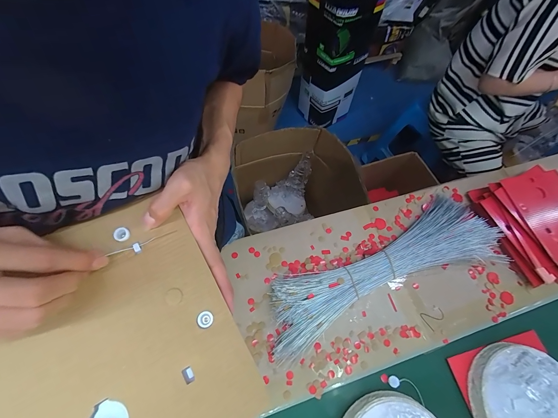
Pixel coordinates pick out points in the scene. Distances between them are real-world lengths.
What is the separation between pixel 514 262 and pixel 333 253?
1.337ft

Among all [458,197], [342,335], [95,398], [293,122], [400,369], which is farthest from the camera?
[293,122]

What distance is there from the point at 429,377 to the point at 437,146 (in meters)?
0.924

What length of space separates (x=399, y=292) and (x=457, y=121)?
2.673 feet

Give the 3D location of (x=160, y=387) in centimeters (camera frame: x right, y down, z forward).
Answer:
(-9.2, 13.9, 19.9)

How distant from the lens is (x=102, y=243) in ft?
0.762

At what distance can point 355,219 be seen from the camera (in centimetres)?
64.3

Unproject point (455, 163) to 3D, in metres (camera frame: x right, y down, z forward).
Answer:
(0.718, -0.184, 1.044)

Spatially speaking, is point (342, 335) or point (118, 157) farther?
point (342, 335)

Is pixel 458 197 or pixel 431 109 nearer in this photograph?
pixel 458 197

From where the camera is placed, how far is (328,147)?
3.556ft

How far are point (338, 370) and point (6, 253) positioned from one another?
0.529m

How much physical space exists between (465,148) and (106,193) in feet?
3.858

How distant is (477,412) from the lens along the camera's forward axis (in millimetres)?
482

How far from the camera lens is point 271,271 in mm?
575

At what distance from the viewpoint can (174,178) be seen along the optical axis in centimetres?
23.0

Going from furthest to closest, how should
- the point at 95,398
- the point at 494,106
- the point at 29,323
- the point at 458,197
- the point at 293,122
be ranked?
the point at 293,122 > the point at 494,106 > the point at 458,197 > the point at 95,398 > the point at 29,323

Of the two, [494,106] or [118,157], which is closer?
[118,157]

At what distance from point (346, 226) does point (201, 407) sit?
0.500m

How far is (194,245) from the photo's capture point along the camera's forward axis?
24.0 centimetres

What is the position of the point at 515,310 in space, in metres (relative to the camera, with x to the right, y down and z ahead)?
(0.512, 0.219, 0.557)

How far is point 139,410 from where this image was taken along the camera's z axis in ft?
0.635

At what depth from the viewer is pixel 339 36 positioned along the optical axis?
1.219m
